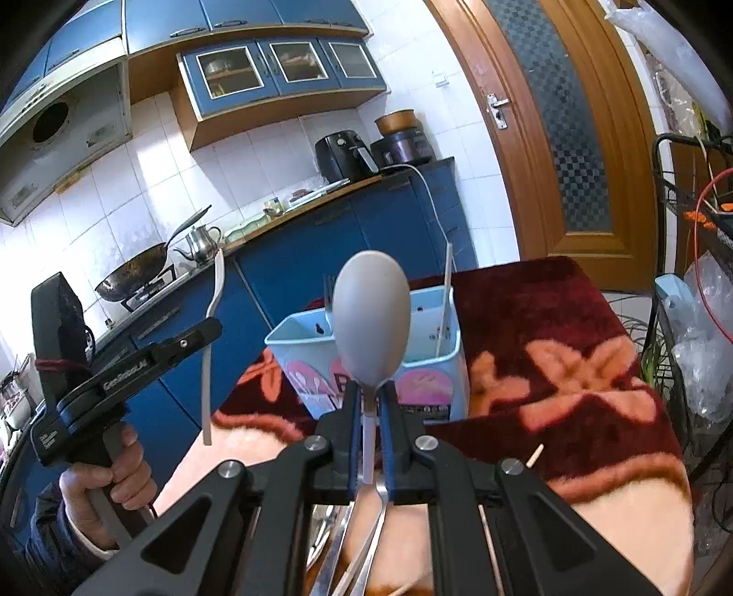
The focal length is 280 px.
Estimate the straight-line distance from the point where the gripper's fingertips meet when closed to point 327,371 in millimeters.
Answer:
137

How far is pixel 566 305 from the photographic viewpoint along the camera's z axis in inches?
12.09

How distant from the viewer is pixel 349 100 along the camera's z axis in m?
1.264

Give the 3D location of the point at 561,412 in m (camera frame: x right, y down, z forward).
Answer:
(0.172, 0.083, 0.196)

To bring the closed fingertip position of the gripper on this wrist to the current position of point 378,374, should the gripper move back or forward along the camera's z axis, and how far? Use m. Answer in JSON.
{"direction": "back", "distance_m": 0.022}

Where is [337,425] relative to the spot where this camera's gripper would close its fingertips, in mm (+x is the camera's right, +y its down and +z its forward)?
(-11, 0, -39)

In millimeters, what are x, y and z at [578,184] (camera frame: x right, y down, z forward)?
(953, -605, 889)

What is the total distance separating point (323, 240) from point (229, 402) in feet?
2.125

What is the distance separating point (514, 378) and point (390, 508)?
0.179 metres

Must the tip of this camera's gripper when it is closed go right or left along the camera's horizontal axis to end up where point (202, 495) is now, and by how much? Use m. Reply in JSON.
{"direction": "left", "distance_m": 0.044}

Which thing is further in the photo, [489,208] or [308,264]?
[489,208]

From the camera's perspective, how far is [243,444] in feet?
1.031

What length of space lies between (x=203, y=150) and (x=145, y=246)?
0.523m

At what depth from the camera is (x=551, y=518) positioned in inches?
1.79

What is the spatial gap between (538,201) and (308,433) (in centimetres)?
135.0

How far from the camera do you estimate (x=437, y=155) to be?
1365 millimetres

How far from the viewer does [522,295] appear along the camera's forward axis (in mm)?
366

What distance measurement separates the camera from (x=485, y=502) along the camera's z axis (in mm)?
61

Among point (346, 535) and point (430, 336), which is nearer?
point (346, 535)

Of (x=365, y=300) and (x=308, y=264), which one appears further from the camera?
(x=308, y=264)

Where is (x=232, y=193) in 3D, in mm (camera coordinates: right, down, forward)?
(-634, -586, 1119)

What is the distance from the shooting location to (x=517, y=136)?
0.937 meters

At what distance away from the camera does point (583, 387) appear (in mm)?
214

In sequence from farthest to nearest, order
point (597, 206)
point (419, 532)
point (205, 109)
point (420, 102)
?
point (420, 102) > point (597, 206) > point (205, 109) > point (419, 532)

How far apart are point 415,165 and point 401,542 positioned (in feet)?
4.851

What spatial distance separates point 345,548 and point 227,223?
1.306 m

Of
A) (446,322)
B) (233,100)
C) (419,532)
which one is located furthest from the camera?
(233,100)
